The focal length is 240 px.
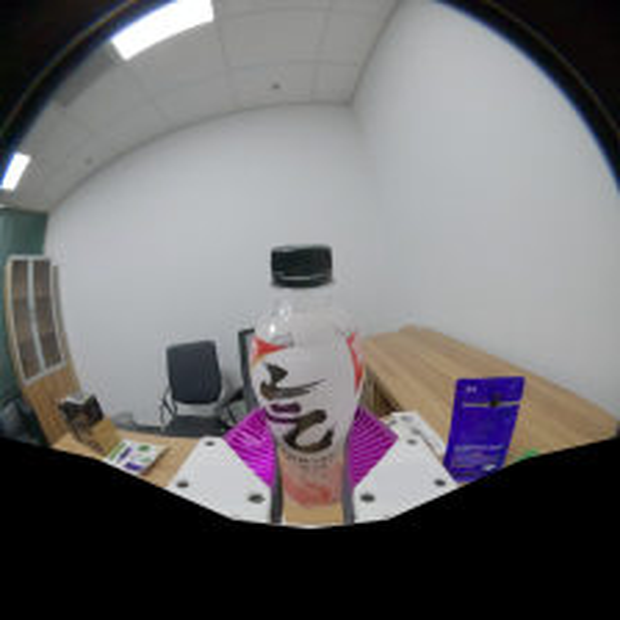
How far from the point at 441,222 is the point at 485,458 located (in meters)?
1.004

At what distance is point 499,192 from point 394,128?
83.9 cm

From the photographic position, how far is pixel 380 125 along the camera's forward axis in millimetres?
1175

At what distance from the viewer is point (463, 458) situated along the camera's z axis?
274mm

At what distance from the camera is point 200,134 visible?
1.427m

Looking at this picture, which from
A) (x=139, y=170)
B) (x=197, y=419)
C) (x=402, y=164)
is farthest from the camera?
(x=139, y=170)

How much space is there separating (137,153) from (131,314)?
1475mm

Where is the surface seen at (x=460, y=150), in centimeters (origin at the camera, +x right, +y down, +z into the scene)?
(58.8, -61.9, 64.3)

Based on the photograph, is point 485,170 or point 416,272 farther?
point 416,272

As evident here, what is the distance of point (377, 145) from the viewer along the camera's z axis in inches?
51.58

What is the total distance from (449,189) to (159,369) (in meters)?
2.163

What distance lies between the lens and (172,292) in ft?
5.050

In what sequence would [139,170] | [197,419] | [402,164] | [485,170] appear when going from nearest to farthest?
1. [485,170]
2. [402,164]
3. [197,419]
4. [139,170]

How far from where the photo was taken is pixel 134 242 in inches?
58.05

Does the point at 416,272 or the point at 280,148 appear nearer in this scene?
the point at 416,272

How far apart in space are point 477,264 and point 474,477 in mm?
794

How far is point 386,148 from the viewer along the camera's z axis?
4.015ft

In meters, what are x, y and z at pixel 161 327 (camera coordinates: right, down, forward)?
(-1.103, 0.140, 1.552)

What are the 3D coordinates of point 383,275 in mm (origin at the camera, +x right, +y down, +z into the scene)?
(509, -236, 1633)

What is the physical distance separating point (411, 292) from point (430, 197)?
613 millimetres

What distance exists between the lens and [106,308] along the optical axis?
1.494 meters

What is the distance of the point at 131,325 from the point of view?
152.8 centimetres

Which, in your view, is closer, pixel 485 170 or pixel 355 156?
pixel 485 170
